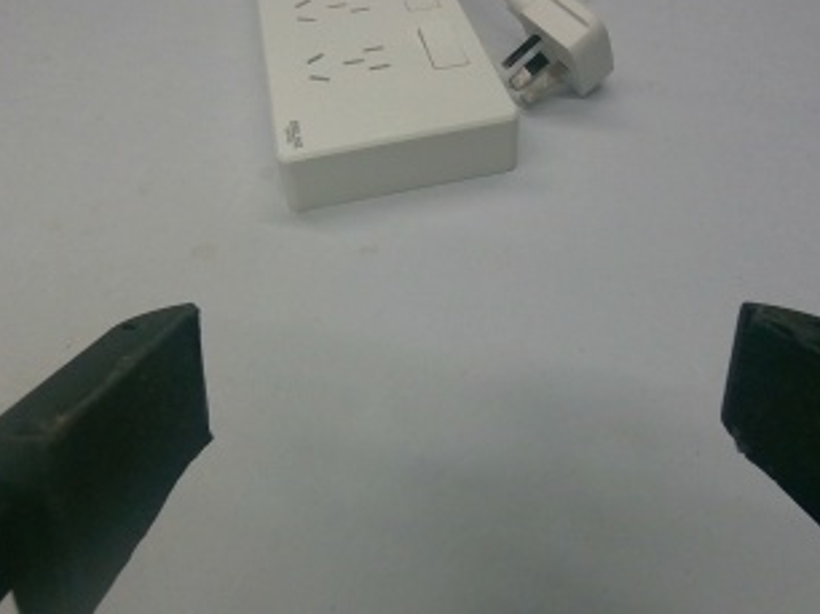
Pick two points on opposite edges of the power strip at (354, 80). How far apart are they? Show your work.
Physical span ≈ 8.4 cm
Opposite edges: (272, 91), (493, 63)
Span in pixels = √((493 - 272)² + (91 - 63)²) = 223 px
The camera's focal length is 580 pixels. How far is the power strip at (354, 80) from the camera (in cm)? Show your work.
Distance from the camera = focal length · physical span / span in pixels = 580 · 8.4 / 223 = 21.8 cm
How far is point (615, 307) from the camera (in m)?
0.183
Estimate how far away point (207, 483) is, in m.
0.155
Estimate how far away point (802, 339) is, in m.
0.079
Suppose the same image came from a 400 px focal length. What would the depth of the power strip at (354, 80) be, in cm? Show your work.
Distance from the camera = focal length · physical span / span in pixels = 400 · 8.4 / 223 = 15.1 cm
